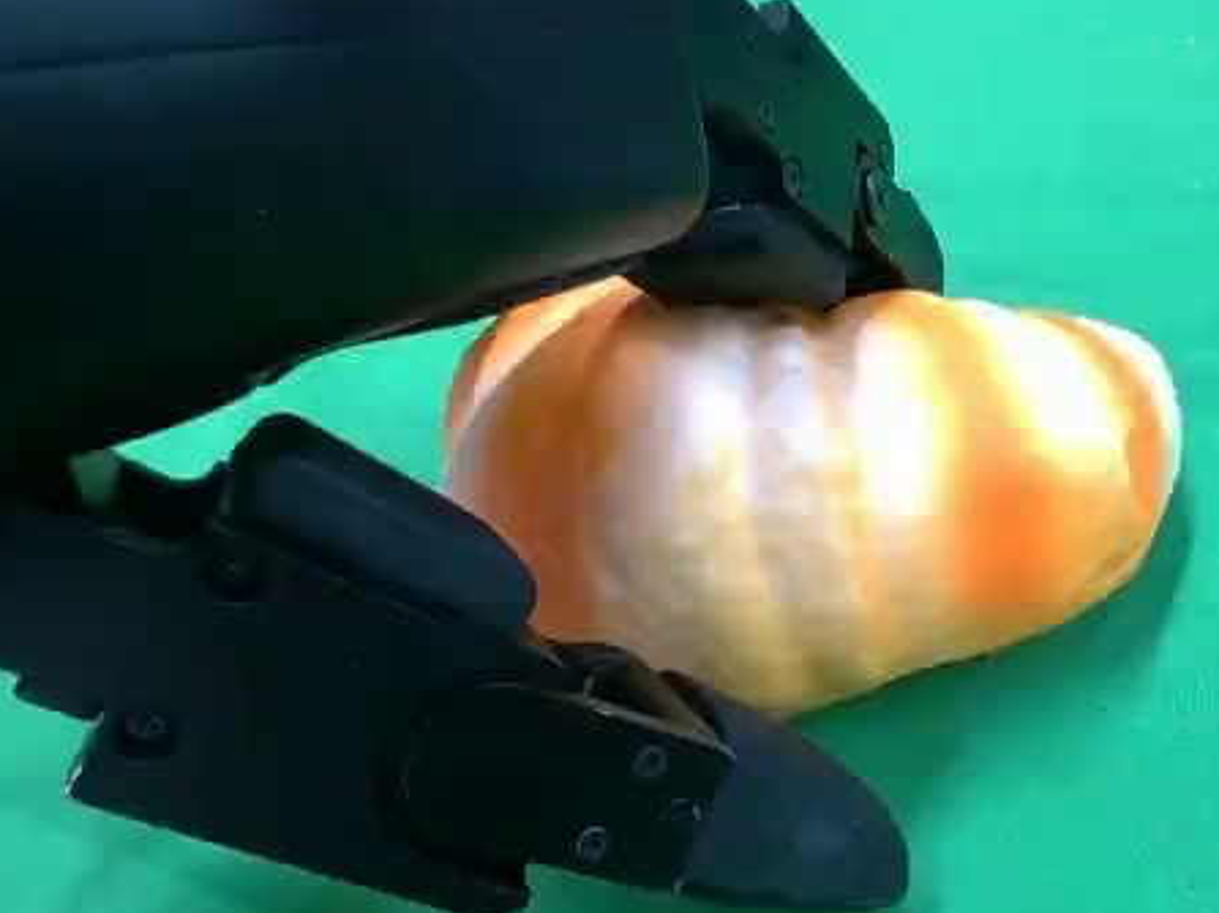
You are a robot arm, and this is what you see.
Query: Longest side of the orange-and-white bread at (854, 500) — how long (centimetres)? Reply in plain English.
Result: My estimate is 9.0 centimeters.
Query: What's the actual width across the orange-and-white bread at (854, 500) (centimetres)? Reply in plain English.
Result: I'd put it at 4.8 centimeters.
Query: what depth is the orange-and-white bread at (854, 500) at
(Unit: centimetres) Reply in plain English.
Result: 12.1 centimeters, roughly.
